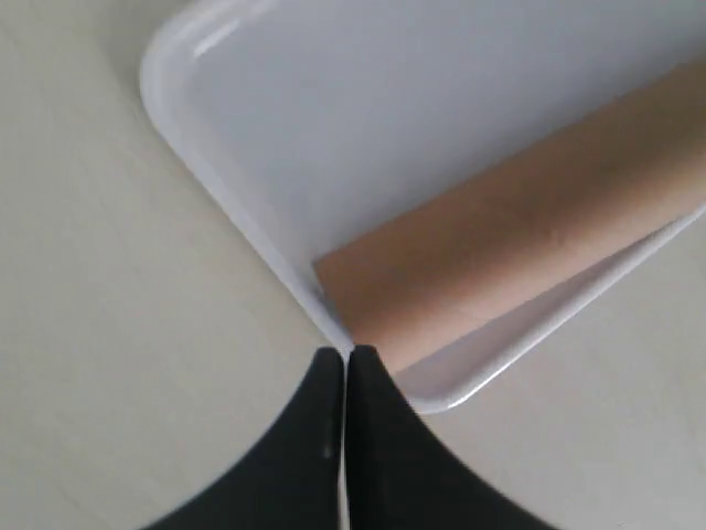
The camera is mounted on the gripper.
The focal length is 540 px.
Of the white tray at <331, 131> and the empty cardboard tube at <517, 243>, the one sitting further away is the white tray.
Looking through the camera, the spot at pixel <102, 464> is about 21.3 cm away.
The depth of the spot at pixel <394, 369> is 18.8 cm.
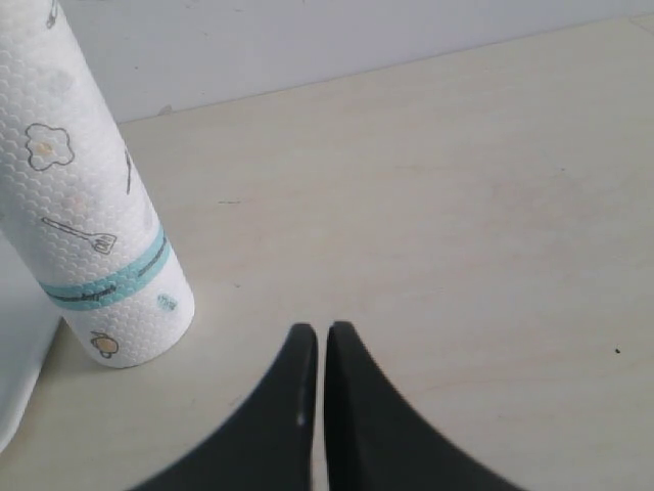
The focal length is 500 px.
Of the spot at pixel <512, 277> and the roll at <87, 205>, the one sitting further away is the spot at pixel <512, 277>.
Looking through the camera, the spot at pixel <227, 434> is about 7.2 cm away.
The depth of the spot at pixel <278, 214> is 44.0 cm.
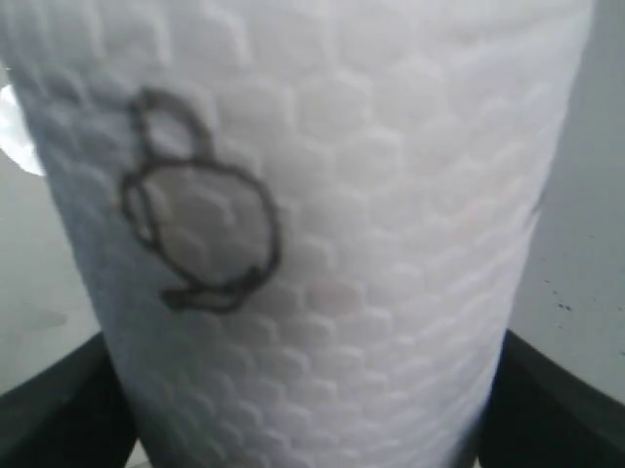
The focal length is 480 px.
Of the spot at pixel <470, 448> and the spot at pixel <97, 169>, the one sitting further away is the spot at pixel <470, 448>.
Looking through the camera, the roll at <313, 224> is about 5.0 cm away.
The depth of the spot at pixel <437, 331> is 6.2 cm.
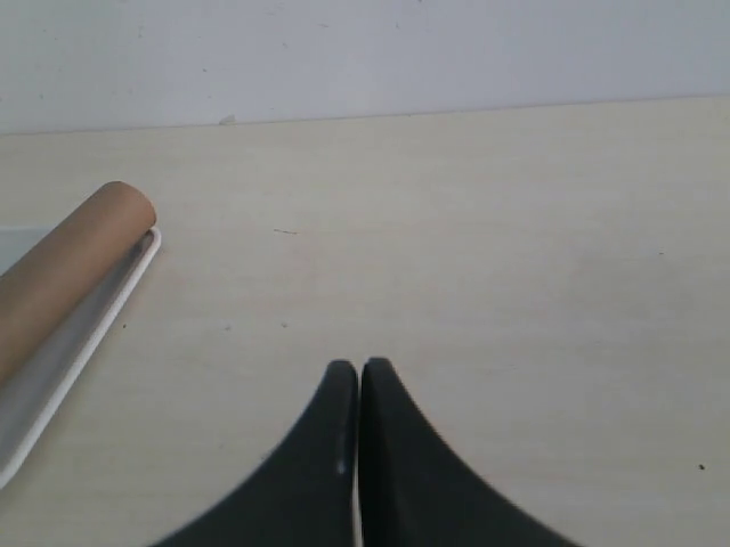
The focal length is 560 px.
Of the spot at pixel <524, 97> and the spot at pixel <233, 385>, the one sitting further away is the spot at pixel <524, 97>.
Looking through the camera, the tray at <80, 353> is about 37.1 cm away.
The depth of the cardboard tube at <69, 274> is 39.2 cm.
